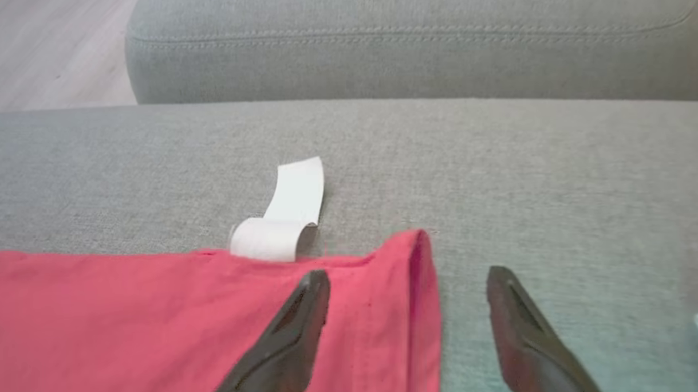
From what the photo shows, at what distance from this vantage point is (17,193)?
0.758 ft

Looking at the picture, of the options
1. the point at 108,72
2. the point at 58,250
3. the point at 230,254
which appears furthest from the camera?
the point at 108,72

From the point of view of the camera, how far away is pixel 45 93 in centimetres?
109.2

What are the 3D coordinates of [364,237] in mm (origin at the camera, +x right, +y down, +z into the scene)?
(7, 17, 160)

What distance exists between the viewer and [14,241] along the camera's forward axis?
205 millimetres

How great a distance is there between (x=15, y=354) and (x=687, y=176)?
280 millimetres

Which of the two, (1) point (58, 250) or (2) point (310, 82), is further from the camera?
(2) point (310, 82)

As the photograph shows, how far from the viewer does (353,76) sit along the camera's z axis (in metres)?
0.348

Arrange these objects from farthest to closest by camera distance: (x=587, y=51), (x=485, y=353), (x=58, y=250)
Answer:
(x=587, y=51) > (x=58, y=250) > (x=485, y=353)

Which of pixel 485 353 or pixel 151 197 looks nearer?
pixel 485 353

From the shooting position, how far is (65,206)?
214mm

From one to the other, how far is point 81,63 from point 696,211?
4.392ft

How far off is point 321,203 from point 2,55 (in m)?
1.533

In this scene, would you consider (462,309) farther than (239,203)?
No

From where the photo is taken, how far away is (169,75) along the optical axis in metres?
0.408

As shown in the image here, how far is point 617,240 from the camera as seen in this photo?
0.440 ft

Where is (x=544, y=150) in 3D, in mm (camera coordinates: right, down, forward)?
(90, -21, 176)

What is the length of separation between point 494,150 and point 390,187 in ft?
0.174

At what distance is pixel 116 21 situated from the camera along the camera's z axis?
1.241 m

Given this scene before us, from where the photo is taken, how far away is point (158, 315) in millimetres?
156

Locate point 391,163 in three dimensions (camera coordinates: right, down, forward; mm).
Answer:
(20, -15, 189)

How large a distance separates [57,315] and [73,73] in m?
1.168
